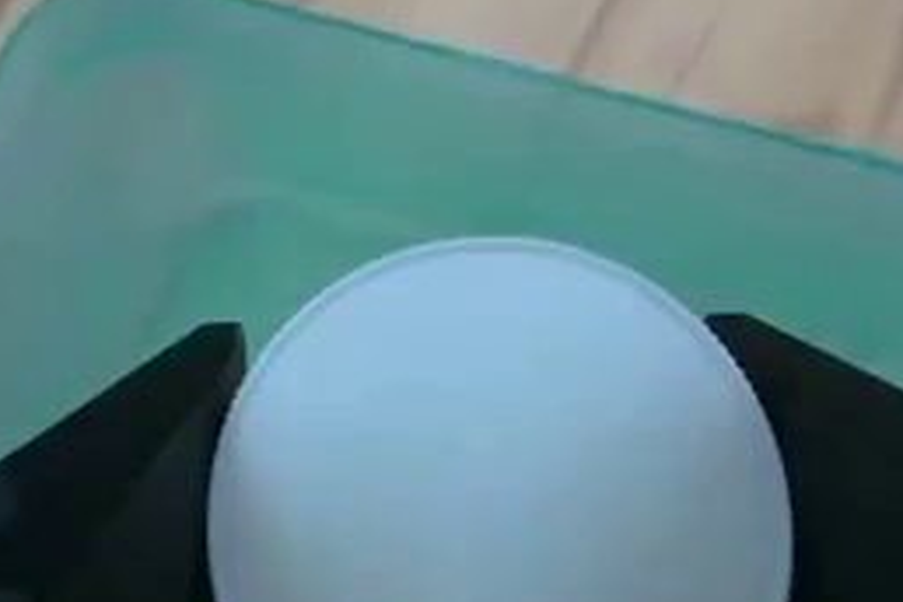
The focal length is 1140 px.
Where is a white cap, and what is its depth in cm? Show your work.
Position in the image: (498, 533)
Edge pixels: (211, 514), (789, 514)
Span in the image = 789 - 211 = 578 px
Physical span ≈ 4.4 cm
Distance = focal length × physical span / span in the image = 1140 × 4.4 / 578 = 8.7 cm
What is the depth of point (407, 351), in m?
0.094
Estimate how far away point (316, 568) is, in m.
0.088
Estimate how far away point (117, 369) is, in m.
0.224
